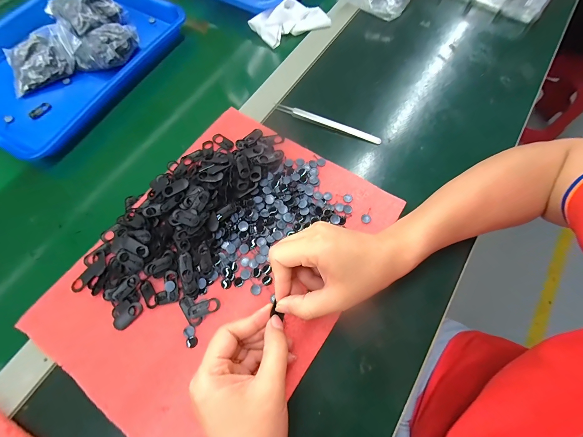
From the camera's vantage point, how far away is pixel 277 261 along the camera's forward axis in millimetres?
219

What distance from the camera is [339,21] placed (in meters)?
0.439

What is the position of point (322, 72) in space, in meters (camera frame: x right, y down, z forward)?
(0.053, -0.254, 0.457)

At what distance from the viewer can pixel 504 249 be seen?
79.6 centimetres

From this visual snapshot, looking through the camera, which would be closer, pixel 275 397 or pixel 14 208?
pixel 275 397

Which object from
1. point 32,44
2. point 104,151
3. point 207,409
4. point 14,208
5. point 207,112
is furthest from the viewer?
point 207,112

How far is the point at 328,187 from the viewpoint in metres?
0.314

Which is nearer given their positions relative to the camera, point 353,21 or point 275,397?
point 275,397

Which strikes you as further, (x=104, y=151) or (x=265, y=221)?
(x=104, y=151)

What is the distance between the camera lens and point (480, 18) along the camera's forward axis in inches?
17.60

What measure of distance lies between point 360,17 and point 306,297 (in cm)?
47.4

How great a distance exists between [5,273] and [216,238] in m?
0.528

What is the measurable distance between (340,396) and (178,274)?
19.9 centimetres

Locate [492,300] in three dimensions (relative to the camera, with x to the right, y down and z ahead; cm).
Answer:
(65.1, 26.5, 85.3)

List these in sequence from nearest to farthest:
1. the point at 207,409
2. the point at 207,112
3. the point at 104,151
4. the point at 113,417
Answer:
the point at 207,409 < the point at 113,417 < the point at 104,151 < the point at 207,112

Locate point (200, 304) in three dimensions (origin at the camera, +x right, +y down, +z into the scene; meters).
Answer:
(-0.093, 0.088, 0.268)

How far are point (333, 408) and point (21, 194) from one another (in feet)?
2.197

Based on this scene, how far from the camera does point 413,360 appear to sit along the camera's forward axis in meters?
0.251

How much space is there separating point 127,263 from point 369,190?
0.283m

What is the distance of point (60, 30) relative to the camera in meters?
0.386

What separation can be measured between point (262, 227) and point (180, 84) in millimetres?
605

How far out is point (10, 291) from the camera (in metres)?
0.545

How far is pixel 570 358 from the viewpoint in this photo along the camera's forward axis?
0.621 ft
